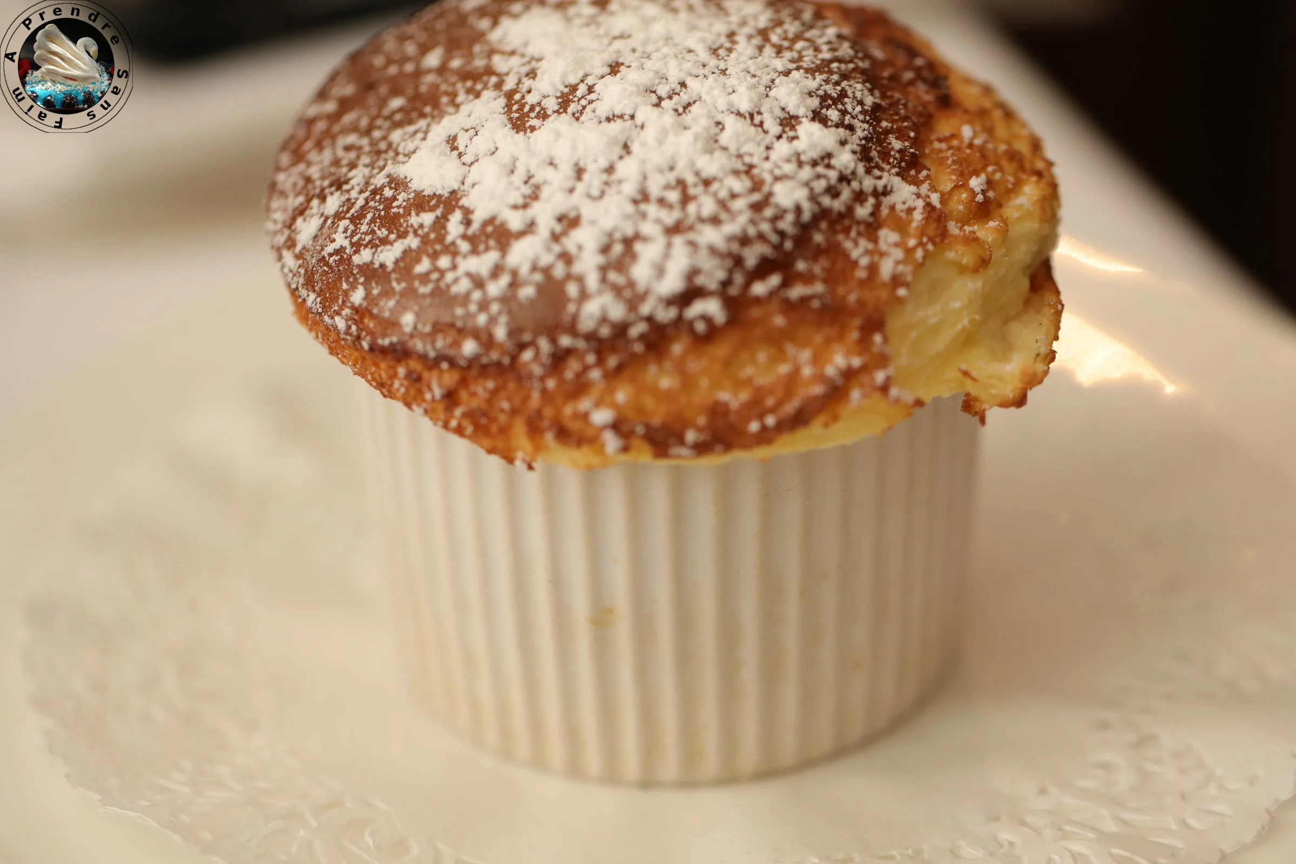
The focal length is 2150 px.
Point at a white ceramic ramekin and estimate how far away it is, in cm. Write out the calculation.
Pixel: (675, 596)
Opposite edges: (400, 596), (956, 591)
Size in pixels = sqrt((956 - 400)**2 + (596 - 591)**2) = 556 px
Physical size ~ 8.2 cm
Depth = focal length * physical size / size in pixels = 2150 * 8.2 / 556 = 31.7 cm
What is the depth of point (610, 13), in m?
0.33
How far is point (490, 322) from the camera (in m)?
0.29
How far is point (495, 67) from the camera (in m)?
0.32
